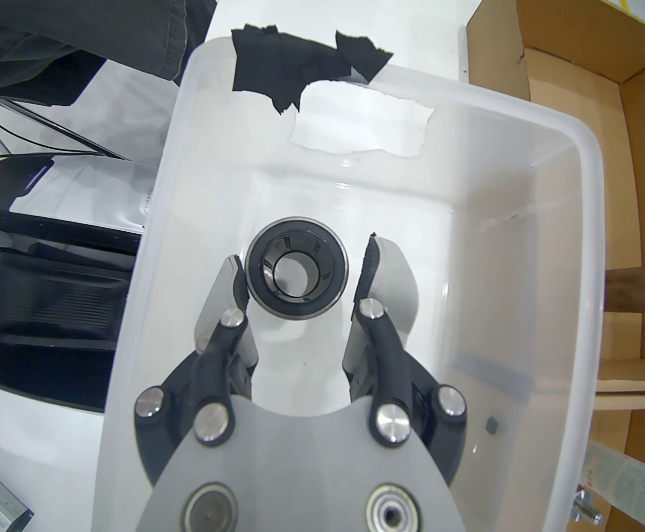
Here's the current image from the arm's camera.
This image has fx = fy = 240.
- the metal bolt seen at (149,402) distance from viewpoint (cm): 7
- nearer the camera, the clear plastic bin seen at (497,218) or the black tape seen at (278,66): black tape
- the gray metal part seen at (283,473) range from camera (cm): 5
